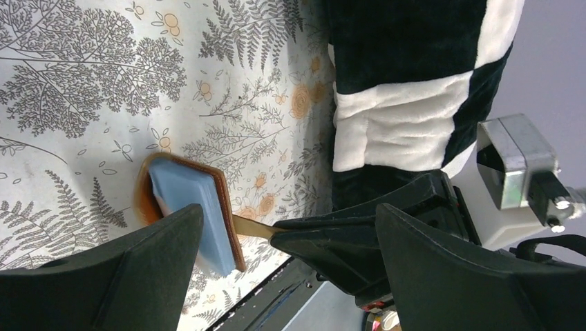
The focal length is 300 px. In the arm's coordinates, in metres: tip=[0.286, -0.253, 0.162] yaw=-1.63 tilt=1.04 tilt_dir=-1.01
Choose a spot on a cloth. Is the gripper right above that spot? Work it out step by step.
Cloth: at (194, 78)
Spot straight below the gripper: (136, 154)
Gap right in the image ≈ 0.060 m
Gap up in the image ≈ 0.055 m
Image right, in the arm's axes = (cos(yaw), sin(yaw)) = (cos(-1.63), sin(-1.63)) = (-0.059, -0.998)
Image up, in the arm's axes = (-sin(yaw), cos(yaw)) = (0.998, -0.059)
Move = gap right · image right + gap up · image up = 0.060 · (-0.059, -0.998) + 0.055 · (0.998, -0.059) = (0.051, -0.063) m
New position = tip + move = (0.286, -0.253) + (0.051, -0.063) = (0.337, -0.316) m
Distance to move = √(0.051² + (-0.063)²) = 0.081 m
Lined up (within 0.02 m)? 0.081 ≥ 0.02, so no
